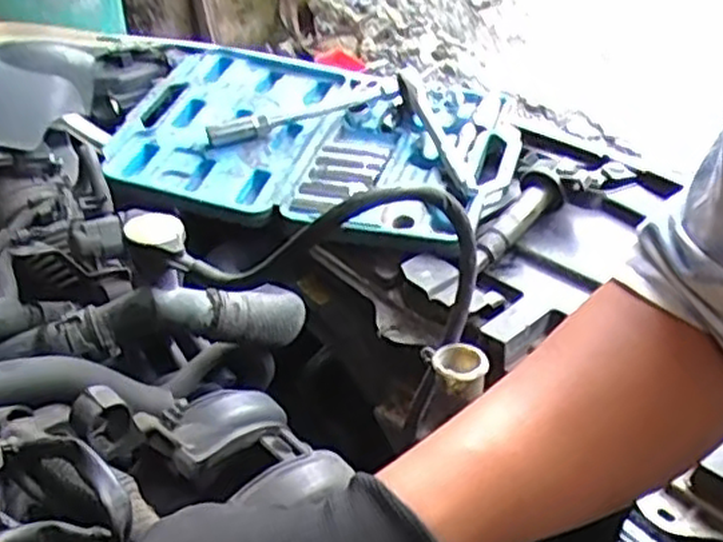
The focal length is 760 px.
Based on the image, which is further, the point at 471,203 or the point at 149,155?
the point at 149,155

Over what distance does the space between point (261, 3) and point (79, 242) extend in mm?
2333

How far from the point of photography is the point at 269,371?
656 millimetres

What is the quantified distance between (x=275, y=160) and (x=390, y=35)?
88.71 inches

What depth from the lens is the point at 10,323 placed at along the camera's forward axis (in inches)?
22.07

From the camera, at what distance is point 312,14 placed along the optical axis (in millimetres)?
2831

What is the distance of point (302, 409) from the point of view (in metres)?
0.707

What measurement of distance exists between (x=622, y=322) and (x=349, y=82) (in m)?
0.548

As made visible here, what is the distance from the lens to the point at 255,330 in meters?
0.588

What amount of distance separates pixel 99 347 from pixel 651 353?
377mm

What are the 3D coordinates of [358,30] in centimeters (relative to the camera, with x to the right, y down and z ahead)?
(-1.0, -89.8, 283.0)

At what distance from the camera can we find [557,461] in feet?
1.053

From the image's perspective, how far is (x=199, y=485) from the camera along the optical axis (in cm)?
49.0

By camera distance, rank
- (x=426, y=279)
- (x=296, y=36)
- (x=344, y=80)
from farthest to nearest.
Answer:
1. (x=296, y=36)
2. (x=344, y=80)
3. (x=426, y=279)

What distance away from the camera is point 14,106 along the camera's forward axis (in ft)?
2.218

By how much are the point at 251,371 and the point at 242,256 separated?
0.123 meters

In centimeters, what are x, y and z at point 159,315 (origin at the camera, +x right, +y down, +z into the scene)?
(-14.9, 3.3, 56.1)

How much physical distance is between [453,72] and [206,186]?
2100 millimetres

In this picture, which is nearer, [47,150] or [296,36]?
[47,150]

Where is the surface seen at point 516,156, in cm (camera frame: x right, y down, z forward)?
(14.9, -11.0, 73.1)

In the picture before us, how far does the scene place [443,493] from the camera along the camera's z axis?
1.019ft

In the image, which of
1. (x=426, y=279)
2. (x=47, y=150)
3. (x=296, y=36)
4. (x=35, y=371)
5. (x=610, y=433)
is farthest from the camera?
(x=296, y=36)

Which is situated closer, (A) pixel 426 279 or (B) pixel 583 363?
(B) pixel 583 363
